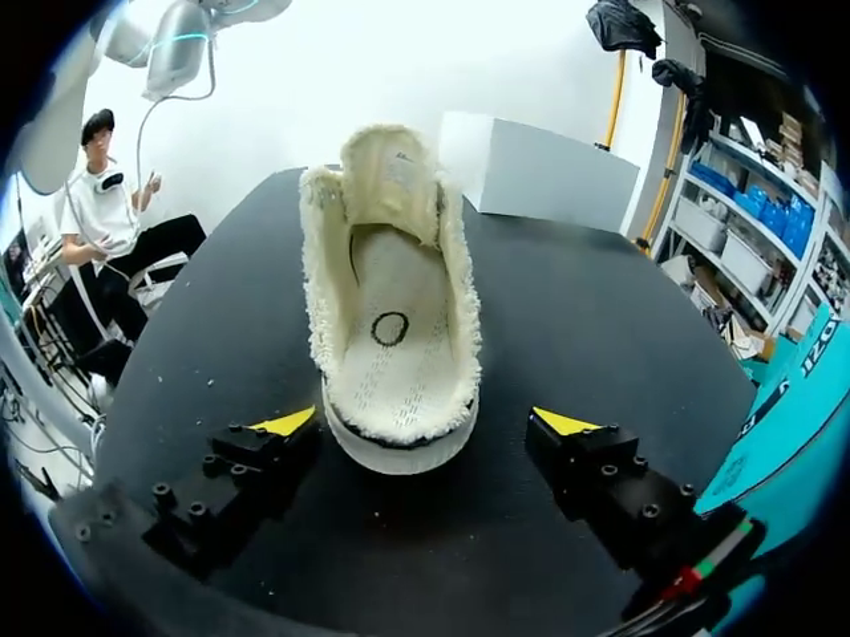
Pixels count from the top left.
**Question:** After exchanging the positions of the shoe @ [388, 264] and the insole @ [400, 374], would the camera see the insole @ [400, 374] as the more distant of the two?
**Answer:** yes

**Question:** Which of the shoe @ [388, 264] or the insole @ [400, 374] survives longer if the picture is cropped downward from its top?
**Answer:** the insole

